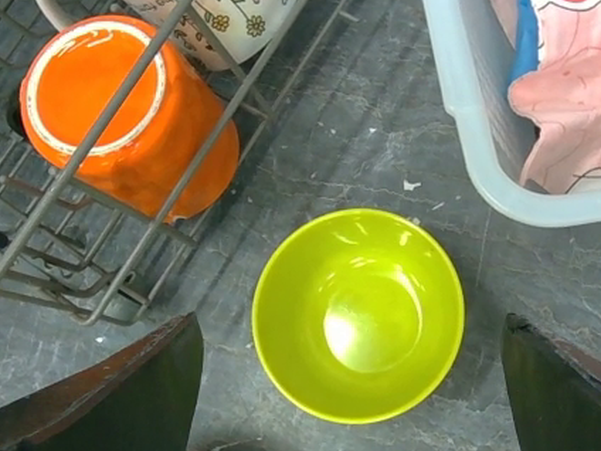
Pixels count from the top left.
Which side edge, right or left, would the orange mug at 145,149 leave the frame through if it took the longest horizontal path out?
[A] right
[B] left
[A]
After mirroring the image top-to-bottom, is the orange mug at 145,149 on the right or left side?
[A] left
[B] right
[A]
